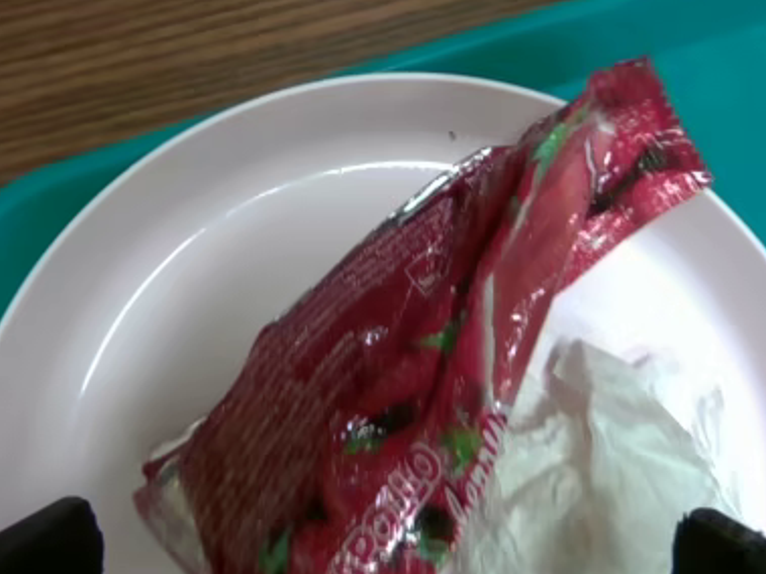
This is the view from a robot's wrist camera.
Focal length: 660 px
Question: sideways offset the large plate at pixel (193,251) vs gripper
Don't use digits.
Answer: left: four centimetres

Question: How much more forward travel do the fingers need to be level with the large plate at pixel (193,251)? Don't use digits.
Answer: seven centimetres

